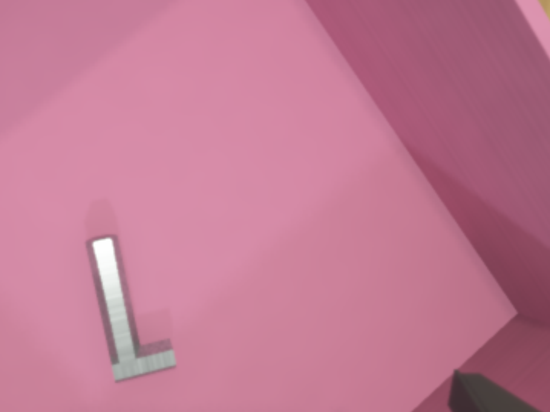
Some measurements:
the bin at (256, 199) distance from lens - 20.5 centimetres
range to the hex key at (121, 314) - 18.5 centimetres
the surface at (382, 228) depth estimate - 22.0 centimetres
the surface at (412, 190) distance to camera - 22.2 centimetres
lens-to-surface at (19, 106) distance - 18.0 centimetres
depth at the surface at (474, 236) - 22.5 centimetres
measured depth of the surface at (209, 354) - 20.4 centimetres
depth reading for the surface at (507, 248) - 21.1 centimetres
